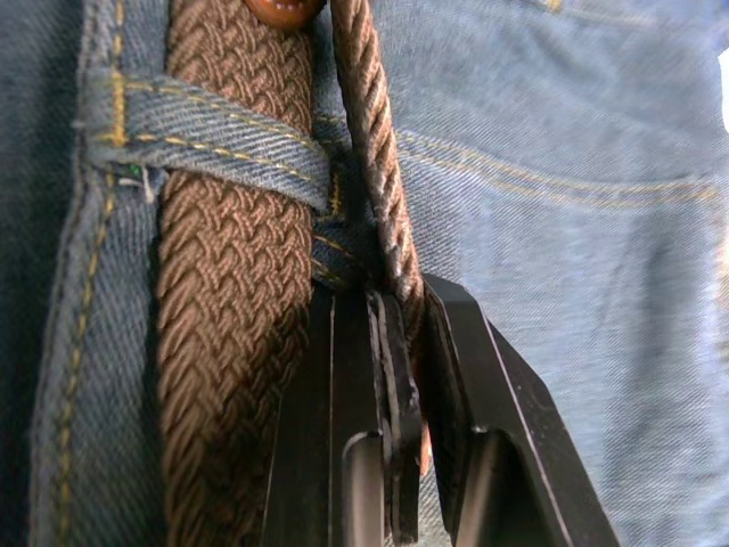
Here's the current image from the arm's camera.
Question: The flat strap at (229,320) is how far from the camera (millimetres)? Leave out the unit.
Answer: 71

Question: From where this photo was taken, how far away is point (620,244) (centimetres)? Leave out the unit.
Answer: 13.4

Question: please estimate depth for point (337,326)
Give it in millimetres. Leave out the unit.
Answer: 71

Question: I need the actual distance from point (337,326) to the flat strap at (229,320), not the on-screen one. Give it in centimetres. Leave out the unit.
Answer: 1.7

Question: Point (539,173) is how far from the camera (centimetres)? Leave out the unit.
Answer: 12.7

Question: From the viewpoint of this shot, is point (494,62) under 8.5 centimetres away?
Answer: no

